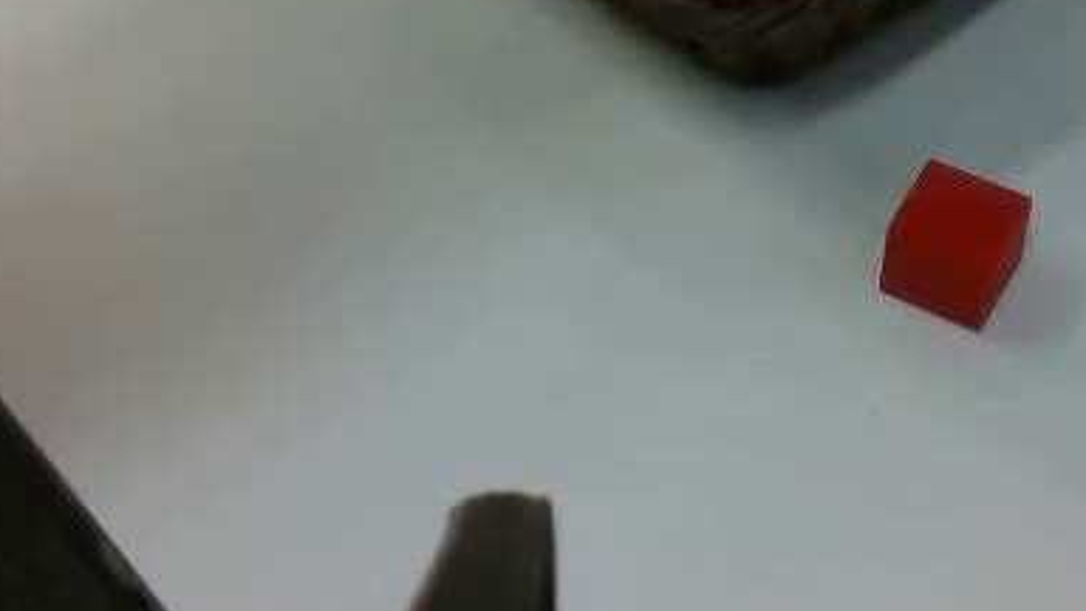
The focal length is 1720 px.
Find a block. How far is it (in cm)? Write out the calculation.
Location: (954, 253)
Endpoints: (925, 310), (982, 180)
Size in pixels = √((982 - 925)² + (310 - 180)²) = 142 px
Real size ≈ 3.8 cm
Distance from the camera = focal length × real size / size in pixels = 1720 × 3.8 / 142 = 46.0 cm
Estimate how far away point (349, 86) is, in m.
0.548
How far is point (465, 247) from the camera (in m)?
0.500
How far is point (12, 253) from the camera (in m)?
0.513
